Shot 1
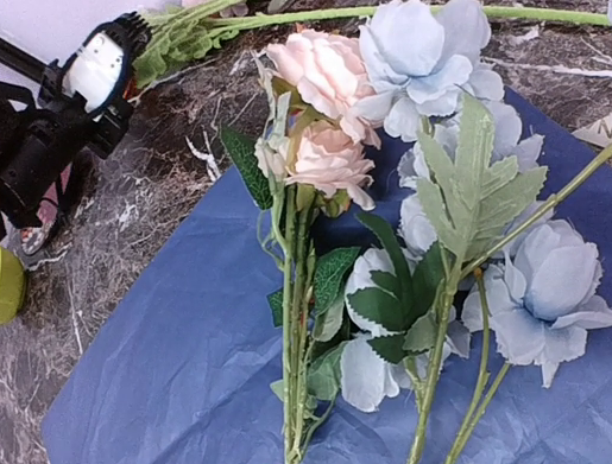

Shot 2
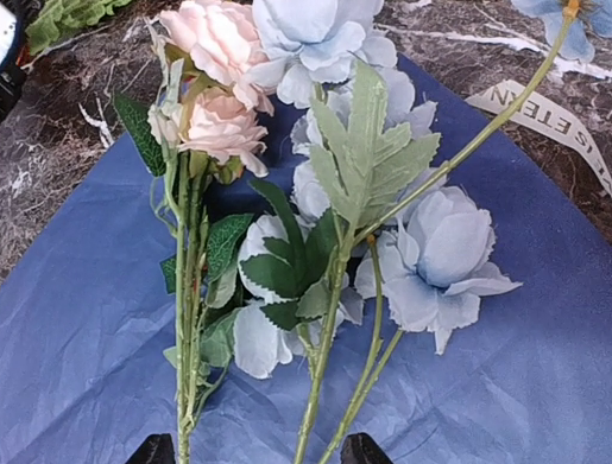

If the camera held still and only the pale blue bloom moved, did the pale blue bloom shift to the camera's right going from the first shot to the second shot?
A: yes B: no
B
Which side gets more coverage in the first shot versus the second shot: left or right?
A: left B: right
A
